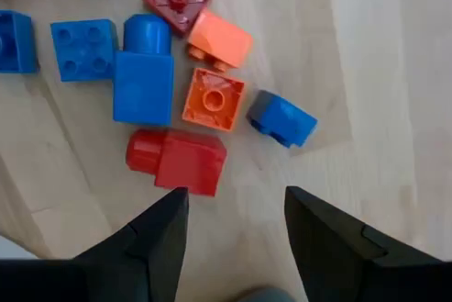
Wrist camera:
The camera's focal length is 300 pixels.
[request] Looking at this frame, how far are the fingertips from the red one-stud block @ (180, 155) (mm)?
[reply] It measures 74 mm.
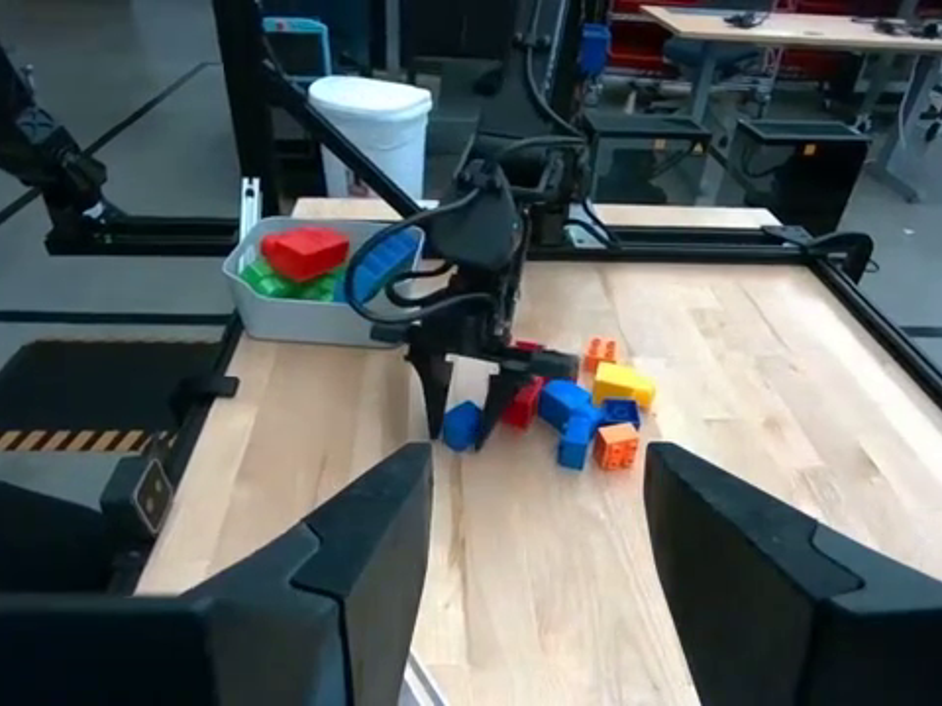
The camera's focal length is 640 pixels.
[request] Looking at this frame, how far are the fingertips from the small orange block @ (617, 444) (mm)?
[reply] It measures 447 mm.
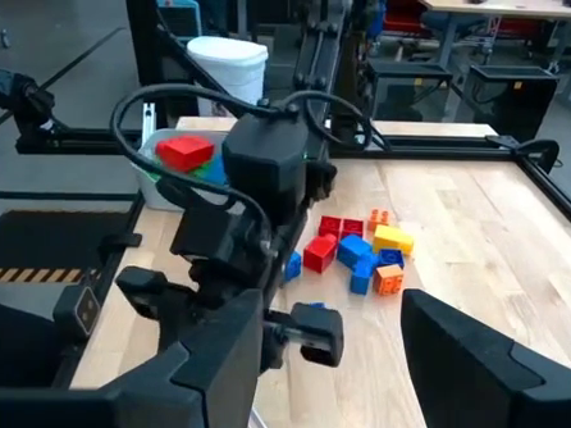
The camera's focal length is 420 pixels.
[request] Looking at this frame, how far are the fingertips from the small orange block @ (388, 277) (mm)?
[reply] It measures 445 mm.
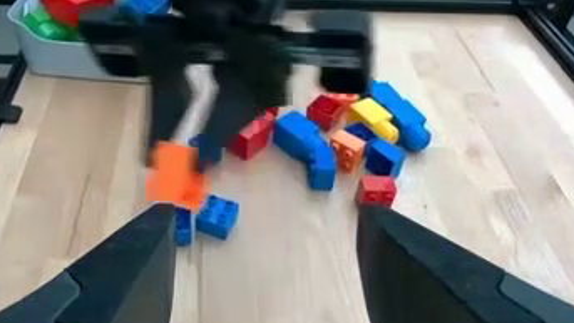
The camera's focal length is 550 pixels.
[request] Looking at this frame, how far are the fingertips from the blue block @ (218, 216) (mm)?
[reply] It measures 395 mm.
